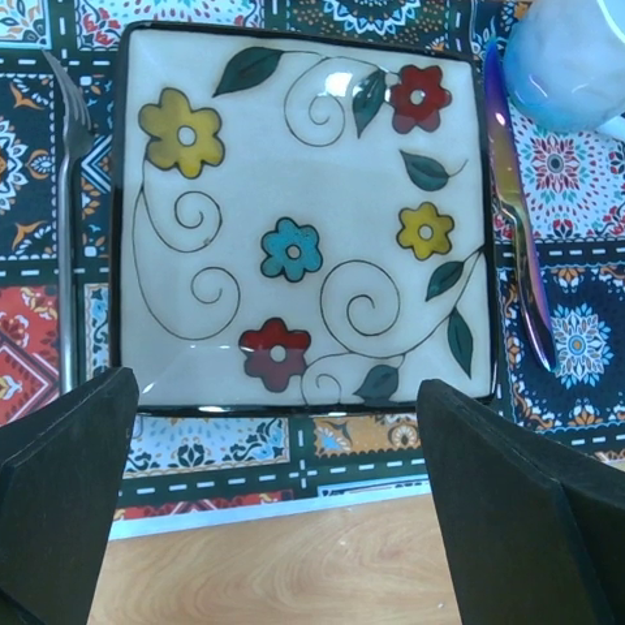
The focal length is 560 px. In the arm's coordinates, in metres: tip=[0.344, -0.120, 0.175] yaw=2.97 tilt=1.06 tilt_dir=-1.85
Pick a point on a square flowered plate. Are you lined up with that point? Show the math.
Square flowered plate: pixel (304, 214)
Spot straight below the gripper: (226, 401)
Error right in the image ≈ 0.041 m
Error up in the image ≈ 0.104 m
Image right, in the arm's axes = (cos(yaw), sin(yaw)) = (cos(2.97), sin(2.97)) = (-0.985, 0.171)
Image up, in the arm's axes = (-sin(yaw), cos(yaw)) = (-0.171, -0.985)
Move = error right * image right + error up * image up = 0.041 * (-0.985, 0.171) + 0.104 * (-0.171, -0.985) = (-0.058, -0.095) m
Target = tip + move = (0.344, -0.120) + (-0.058, -0.095) = (0.286, -0.215) m
Length of the move = sqrt((-0.058)^2 + (-0.095)^2) = 0.111 m
Lined up (within 0.02 m)? 0.111 >= 0.02, so no
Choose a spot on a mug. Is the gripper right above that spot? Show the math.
Mug: pixel (612, 59)
Spot straight below the gripper: (226, 401)
Error right in the image ≈ 0.186 m
Error up in the image ≈ 0.174 m
Image right, in the arm's axes = (cos(yaw), sin(yaw)) = (cos(2.97), sin(2.97)) = (-0.985, 0.171)
Image up, in the arm's axes = (-sin(yaw), cos(yaw)) = (-0.171, -0.985)
Move = error right * image right + error up * image up = 0.186 * (-0.985, 0.171) + 0.174 * (-0.171, -0.985) = (-0.213, -0.140) m
Target = tip + move = (0.344, -0.120) + (-0.213, -0.140) = (0.131, -0.260) m
Length of the move = sqrt((-0.213)^2 + (-0.140)^2) = 0.255 m
Lined up (within 0.02 m)? 0.255 >= 0.02, so no
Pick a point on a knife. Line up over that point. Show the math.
Knife: pixel (517, 235)
Spot straight below the gripper: (226, 401)
Error right in the image ≈ 0.177 m
Error up in the image ≈ 0.106 m
Image right, in the arm's axes = (cos(yaw), sin(yaw)) = (cos(2.97), sin(2.97)) = (-0.985, 0.171)
Image up, in the arm's axes = (-sin(yaw), cos(yaw)) = (-0.171, -0.985)
Move = error right * image right + error up * image up = 0.177 * (-0.985, 0.171) + 0.106 * (-0.171, -0.985) = (-0.192, -0.074) m
Target = tip + move = (0.344, -0.120) + (-0.192, -0.074) = (0.152, -0.194) m
Length of the move = sqrt((-0.192)^2 + (-0.074)^2) = 0.206 m
Lined up before the move (within 0.02 m)? 0.206 >= 0.02, so no
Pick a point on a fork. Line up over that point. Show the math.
Fork: pixel (64, 235)
Spot straight below the gripper: (226, 401)
Error right in the image ≈ -0.088 m
Error up in the image ≈ 0.086 m
Image right, in the arm's axes = (cos(yaw), sin(yaw)) = (cos(2.97), sin(2.97)) = (-0.985, 0.171)
Image up, in the arm's axes = (-sin(yaw), cos(yaw)) = (-0.171, -0.985)
Move = error right * image right + error up * image up = -0.088 * (-0.985, 0.171) + 0.086 * (-0.171, -0.985) = (0.072, -0.100) m
Target = tip + move = (0.344, -0.120) + (0.072, -0.100) = (0.416, -0.220) m
Length of the move = sqrt(0.072^2 + (-0.100)^2) = 0.123 m
Lined up before the move (within 0.02 m)? 0.123 >= 0.02, so no
